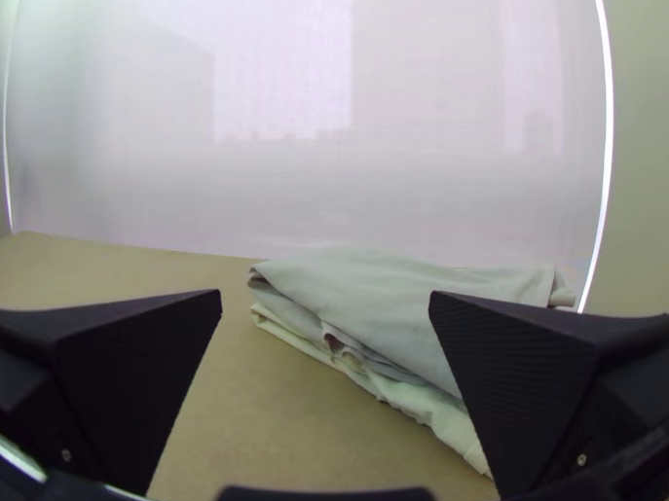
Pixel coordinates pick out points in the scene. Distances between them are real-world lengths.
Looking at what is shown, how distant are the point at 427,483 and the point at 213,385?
198 millimetres

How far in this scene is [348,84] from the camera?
1.935 ft

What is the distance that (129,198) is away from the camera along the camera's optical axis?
0.713m

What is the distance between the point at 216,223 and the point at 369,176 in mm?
346

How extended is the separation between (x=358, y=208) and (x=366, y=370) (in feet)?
1.444

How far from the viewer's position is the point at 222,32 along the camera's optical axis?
57.5 centimetres

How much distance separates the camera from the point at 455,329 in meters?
0.090

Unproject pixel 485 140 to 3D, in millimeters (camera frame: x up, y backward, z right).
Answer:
(212, -593, 303)

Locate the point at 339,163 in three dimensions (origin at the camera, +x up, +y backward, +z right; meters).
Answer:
(0.169, -0.640, 0.010)

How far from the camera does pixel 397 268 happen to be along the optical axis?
0.328 m

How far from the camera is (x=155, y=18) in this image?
22.42 inches

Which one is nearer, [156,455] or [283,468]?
[156,455]

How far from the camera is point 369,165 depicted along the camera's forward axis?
63.4 cm

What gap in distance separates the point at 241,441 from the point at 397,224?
52.6cm

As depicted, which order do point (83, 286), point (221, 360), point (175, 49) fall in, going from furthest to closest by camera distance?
point (175, 49), point (83, 286), point (221, 360)

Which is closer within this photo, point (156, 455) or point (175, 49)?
point (156, 455)

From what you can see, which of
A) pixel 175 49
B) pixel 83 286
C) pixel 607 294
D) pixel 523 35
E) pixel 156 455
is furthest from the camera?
pixel 607 294

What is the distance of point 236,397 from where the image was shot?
0.263 meters

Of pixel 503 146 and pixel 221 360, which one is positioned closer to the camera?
pixel 221 360

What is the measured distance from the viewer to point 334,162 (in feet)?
2.100

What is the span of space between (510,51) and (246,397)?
73.7 cm

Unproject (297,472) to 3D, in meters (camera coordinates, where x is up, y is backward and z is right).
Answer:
(-0.155, -0.193, -0.024)

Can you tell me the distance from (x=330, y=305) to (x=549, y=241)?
1.972 feet
